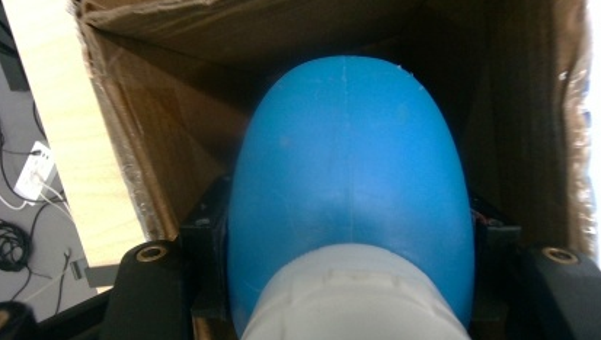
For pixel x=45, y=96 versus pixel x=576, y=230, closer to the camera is pixel x=576, y=230.
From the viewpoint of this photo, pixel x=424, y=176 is 2.8 inches away.
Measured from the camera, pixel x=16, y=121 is 38.1 inches away.
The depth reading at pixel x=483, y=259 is 2.9 inches.
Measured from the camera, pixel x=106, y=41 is 2.8 inches away.
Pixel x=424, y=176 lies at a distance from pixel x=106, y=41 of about 3.1 inches.
